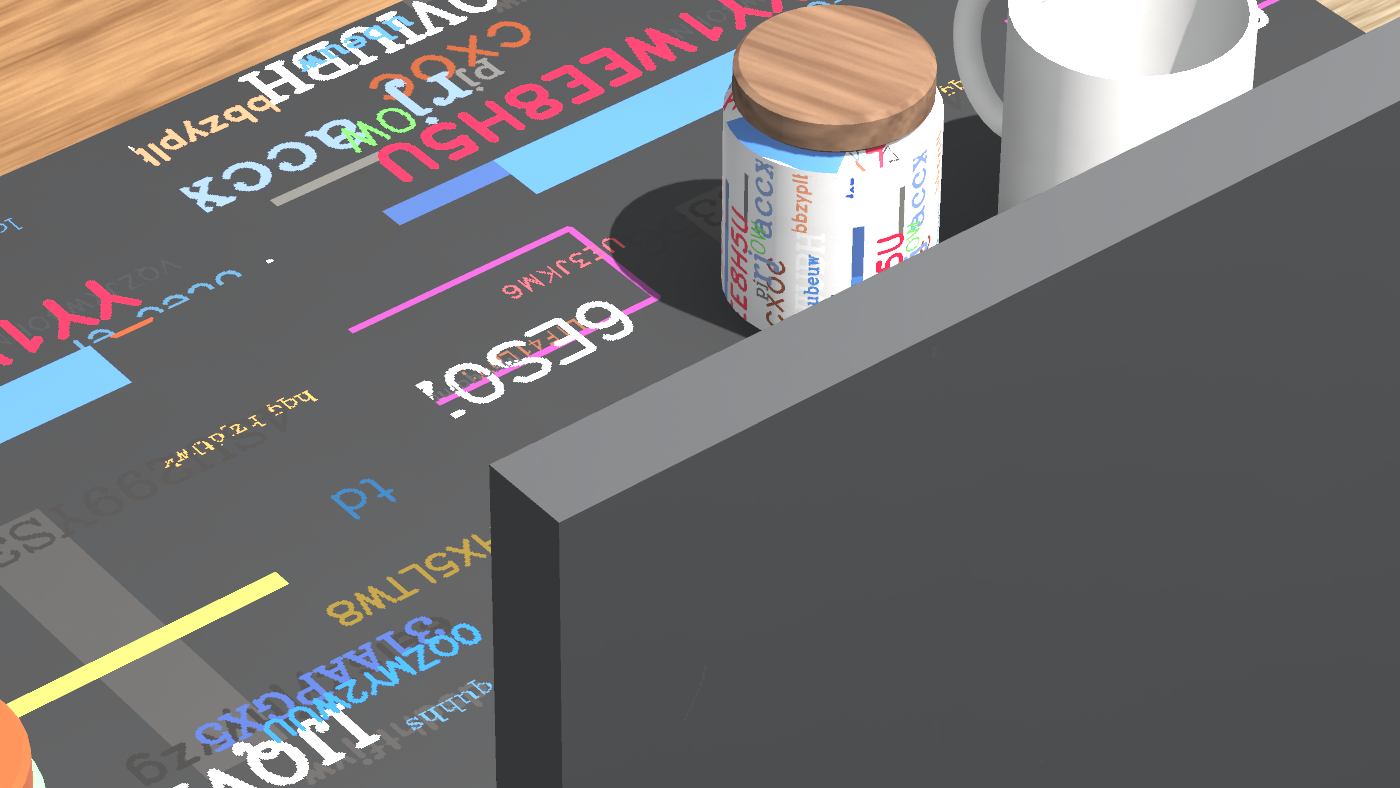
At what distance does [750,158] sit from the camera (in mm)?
1897

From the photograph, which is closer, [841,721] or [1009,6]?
[841,721]

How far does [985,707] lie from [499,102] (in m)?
1.00

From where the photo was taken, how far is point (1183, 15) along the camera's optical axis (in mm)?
1968

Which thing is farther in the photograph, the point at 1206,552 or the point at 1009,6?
the point at 1009,6

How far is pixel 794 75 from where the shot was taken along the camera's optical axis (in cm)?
189.5

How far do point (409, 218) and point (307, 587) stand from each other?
0.20 meters

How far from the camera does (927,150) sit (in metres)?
1.90

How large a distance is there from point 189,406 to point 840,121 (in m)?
0.24

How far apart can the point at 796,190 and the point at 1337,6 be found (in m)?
1.89

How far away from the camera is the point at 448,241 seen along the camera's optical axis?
1.99m

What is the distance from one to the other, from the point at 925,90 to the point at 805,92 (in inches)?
1.61

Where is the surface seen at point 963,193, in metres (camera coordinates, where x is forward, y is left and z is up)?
(2.010, -0.095, 0.072)

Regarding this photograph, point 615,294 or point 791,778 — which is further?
point 615,294

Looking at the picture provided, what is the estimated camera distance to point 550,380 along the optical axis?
6.316 feet

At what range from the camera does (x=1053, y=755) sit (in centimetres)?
109.9

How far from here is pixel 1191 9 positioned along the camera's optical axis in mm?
1965

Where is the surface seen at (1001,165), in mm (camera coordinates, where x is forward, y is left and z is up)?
(1964, -106, 80)

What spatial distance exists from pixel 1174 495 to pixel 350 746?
2.410ft

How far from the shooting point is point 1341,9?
3.73 m

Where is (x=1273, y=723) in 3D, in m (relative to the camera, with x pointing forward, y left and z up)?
(1.145, -0.117, -0.067)
